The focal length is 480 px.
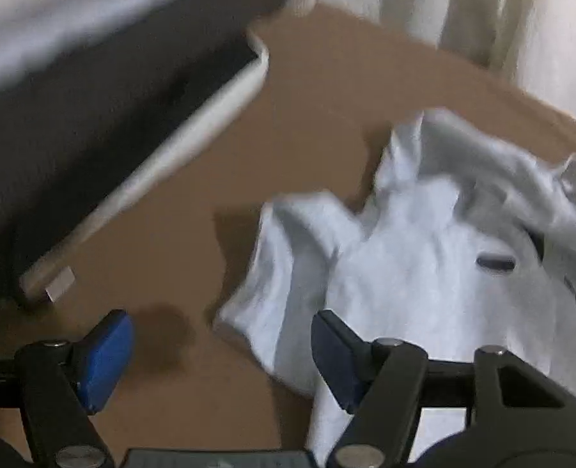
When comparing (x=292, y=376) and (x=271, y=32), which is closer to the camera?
(x=292, y=376)

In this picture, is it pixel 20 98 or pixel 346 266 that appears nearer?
pixel 20 98

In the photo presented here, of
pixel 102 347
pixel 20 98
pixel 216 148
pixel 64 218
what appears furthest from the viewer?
pixel 216 148

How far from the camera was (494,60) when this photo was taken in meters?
0.699

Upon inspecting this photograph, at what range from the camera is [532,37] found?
2.046 ft

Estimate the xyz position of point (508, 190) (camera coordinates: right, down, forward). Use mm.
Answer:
(158, -30, 315)

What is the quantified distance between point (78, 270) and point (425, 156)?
0.837ft

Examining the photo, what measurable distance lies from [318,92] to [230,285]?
239mm

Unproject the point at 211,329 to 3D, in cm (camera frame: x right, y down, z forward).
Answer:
(-3.8, 4.9, 23.8)

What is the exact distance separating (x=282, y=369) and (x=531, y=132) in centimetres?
43.4

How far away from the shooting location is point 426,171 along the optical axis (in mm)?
345

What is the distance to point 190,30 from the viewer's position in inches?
9.23

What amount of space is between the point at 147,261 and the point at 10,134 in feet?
0.386

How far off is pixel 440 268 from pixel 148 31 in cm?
20.6

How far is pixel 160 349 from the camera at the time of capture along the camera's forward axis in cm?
22.3

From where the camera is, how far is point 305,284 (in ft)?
0.815

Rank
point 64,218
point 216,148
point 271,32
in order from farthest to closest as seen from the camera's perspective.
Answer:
point 271,32 > point 216,148 > point 64,218

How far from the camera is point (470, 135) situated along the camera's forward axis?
1.099 ft

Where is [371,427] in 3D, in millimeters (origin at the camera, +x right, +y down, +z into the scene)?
(15, 32, 74)

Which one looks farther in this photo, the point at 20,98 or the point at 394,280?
the point at 394,280

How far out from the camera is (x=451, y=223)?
30.6 centimetres

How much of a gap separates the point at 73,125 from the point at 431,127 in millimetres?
261

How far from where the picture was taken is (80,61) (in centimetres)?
17.6
